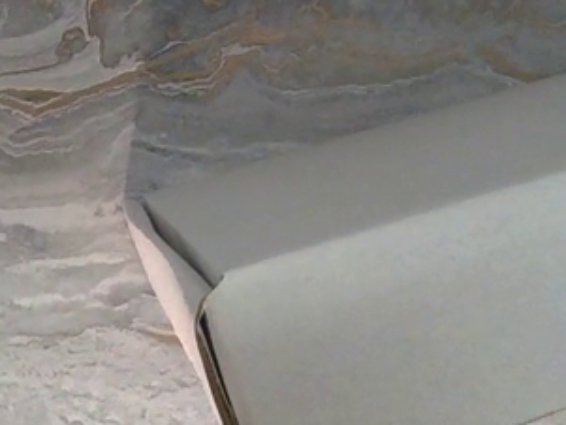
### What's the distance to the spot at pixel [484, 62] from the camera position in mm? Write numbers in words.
two hundred thirty-five millimetres

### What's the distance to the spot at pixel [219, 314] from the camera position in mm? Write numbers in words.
eighty-six millimetres

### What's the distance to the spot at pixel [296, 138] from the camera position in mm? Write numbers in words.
two hundred twenty-one millimetres

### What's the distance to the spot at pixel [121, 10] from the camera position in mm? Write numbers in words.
two hundred two millimetres

